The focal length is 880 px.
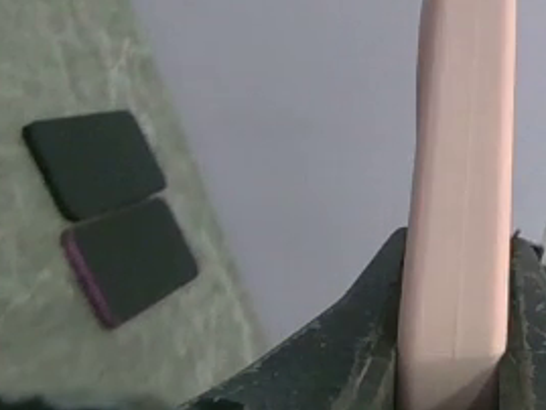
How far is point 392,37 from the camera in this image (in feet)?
2.698

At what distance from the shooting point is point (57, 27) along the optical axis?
72.5 cm

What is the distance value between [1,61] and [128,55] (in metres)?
0.196

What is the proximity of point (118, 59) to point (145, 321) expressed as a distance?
0.254 m

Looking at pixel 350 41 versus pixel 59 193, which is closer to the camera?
pixel 59 193

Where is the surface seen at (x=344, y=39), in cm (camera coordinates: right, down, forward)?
(6.8, -15.7, 83.8)

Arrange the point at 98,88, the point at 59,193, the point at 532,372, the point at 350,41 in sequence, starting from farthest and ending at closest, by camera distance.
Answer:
the point at 350,41
the point at 98,88
the point at 59,193
the point at 532,372

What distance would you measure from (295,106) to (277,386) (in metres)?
0.777

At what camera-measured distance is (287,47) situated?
2.810ft

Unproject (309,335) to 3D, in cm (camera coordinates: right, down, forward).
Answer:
(0.4, 1.4, 10.0)

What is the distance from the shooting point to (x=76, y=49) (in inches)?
29.04

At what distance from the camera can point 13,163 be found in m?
0.599

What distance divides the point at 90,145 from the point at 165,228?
0.092 meters

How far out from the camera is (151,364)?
0.644m

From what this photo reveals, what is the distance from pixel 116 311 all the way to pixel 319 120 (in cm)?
30.5

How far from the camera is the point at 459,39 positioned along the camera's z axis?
117mm

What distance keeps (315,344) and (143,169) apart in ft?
2.129

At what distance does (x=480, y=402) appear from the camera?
0.316 feet

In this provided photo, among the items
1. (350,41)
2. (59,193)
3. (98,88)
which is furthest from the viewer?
(350,41)

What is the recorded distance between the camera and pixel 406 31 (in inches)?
32.18

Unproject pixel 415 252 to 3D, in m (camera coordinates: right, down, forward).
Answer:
(0.017, 0.006, 0.105)

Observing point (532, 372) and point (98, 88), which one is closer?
point (532, 372)
